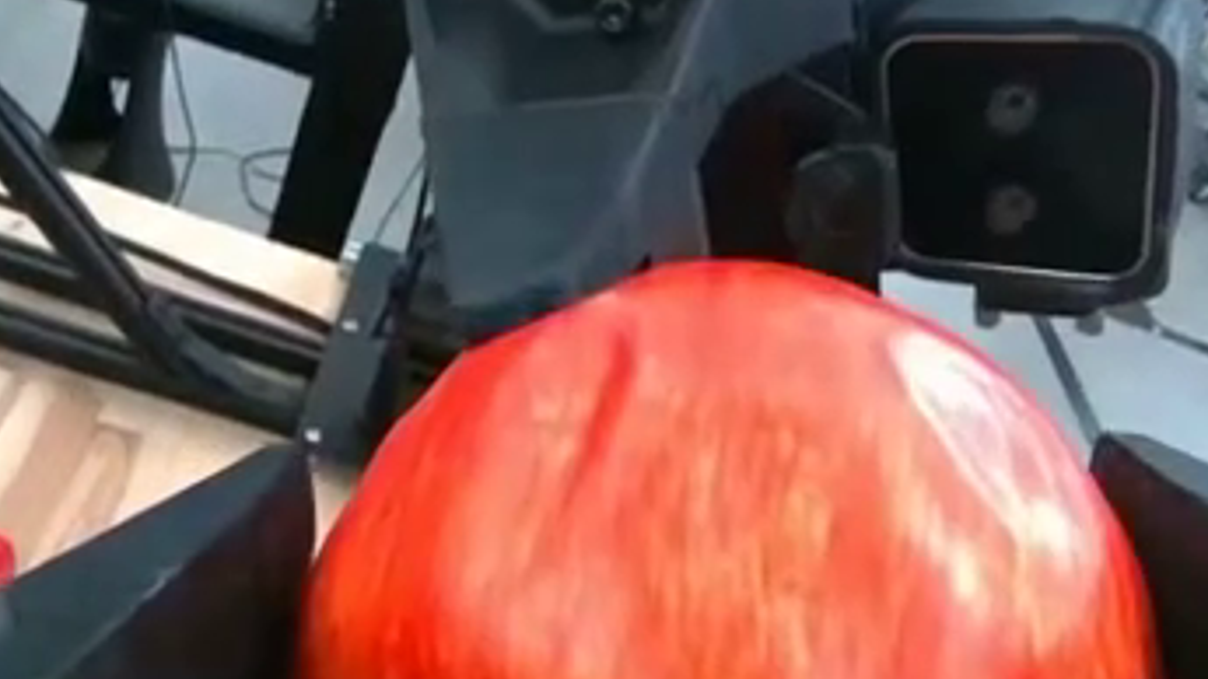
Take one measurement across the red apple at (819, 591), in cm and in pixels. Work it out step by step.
Real size ≈ 6.5 cm
Opposite edges: (313, 591), (1143, 591)
Size in pixels = 1143 - 313 = 830 px
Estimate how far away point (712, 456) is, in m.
0.085
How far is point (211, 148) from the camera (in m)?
2.254
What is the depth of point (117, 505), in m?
0.610
